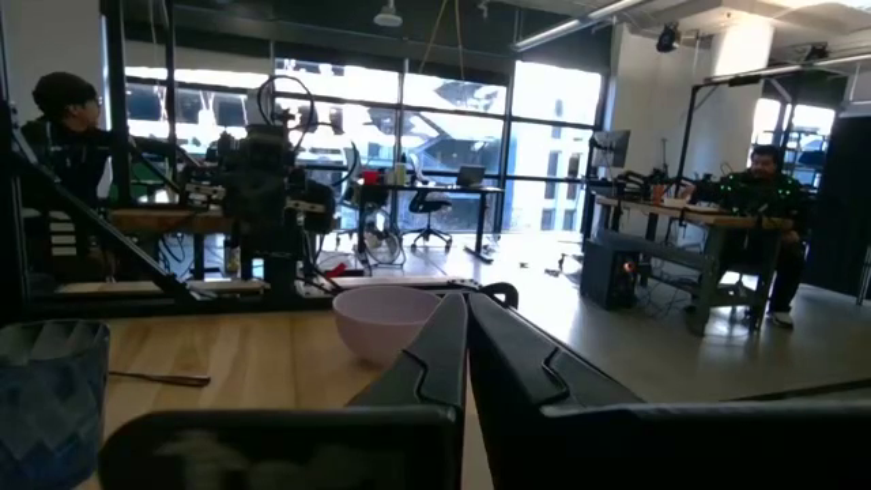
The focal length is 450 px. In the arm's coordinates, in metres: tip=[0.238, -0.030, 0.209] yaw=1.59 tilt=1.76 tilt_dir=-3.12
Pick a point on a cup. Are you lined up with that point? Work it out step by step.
Cup: at (48, 395)
Where the gripper would land, going straight down: below the image
Offset right in the image ≈ -0.279 m
Offset up in the image ≈ 0.185 m
Image right, in the arm's axes = (cos(yaw), sin(yaw)) = (cos(1.59), sin(1.59)) = (-0.019, 1.000)
Image up, in the arm's axes = (-sin(yaw), cos(yaw)) = (-1.000, -0.019)
Move = offset right × image right + offset up × image up = -0.279 × (-0.019, 1.000) + 0.185 × (-1.000, -0.019) = (-0.180, -0.283) m
Goal = tip + move = (0.238, -0.030) + (-0.180, -0.283) = (0.058, -0.313) m
Length of the move = √((-0.180)² + (-0.283)²) = 0.335 m
Lined up (within 0.02 m)? 0.335 ≥ 0.02, so no
